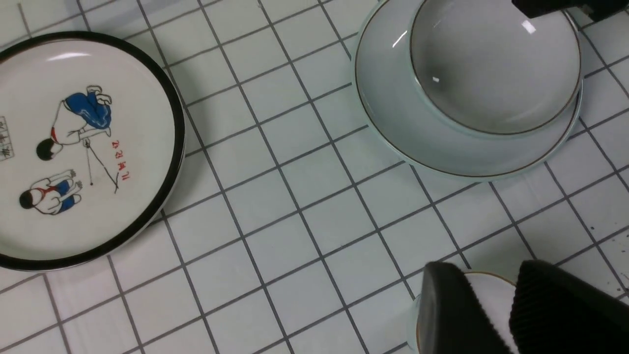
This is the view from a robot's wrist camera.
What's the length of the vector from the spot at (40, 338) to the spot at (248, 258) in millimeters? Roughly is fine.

156

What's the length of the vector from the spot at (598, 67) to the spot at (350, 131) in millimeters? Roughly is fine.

218

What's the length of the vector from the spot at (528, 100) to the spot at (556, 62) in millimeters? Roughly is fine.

33

